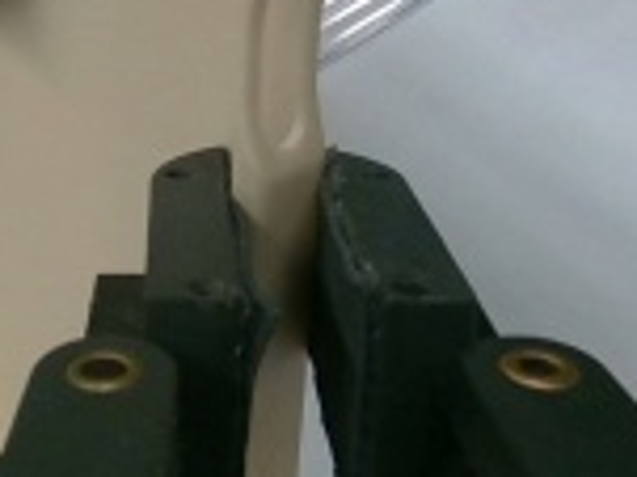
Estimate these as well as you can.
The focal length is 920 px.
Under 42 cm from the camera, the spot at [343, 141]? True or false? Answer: True
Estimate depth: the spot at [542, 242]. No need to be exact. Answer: Close to 26 cm.
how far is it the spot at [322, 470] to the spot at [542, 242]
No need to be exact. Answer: That's roughly 9 cm.
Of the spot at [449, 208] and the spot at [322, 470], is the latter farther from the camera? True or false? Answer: False
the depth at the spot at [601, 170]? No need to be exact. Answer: Roughly 28 cm.
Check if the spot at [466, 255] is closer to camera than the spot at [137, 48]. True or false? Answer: False
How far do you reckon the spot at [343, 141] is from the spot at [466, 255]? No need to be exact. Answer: They're about 6 cm apart.
